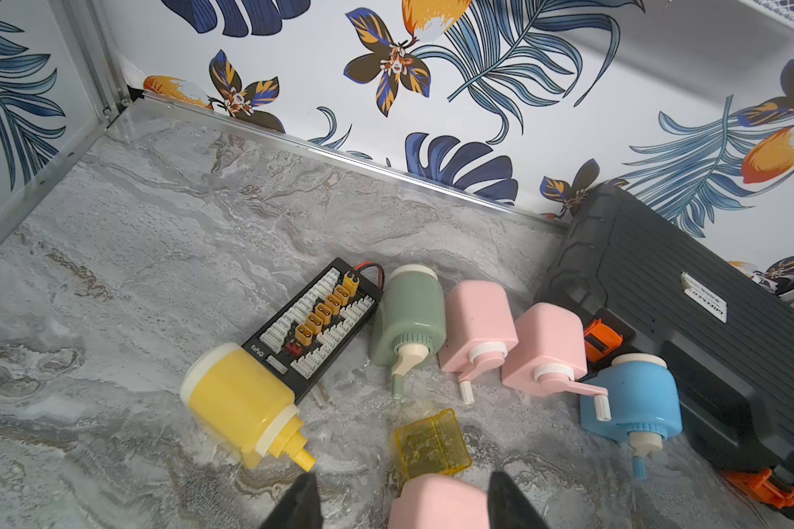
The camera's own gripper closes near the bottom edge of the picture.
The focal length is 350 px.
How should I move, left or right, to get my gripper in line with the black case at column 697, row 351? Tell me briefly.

Should be right.

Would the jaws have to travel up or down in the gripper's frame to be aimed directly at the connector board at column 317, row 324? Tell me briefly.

Move down.

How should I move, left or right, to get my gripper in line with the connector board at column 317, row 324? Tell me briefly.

Should be left.

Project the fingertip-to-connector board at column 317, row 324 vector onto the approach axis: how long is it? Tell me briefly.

Around 22.0 centimetres to go.

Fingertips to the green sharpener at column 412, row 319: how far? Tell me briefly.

19.9 centimetres.

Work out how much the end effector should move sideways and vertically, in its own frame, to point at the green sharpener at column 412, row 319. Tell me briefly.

It's 0.6 centimetres to the right and 6.1 centimetres down.

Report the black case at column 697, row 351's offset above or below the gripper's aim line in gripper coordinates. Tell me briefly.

The gripper should go 14.0 centimetres down.

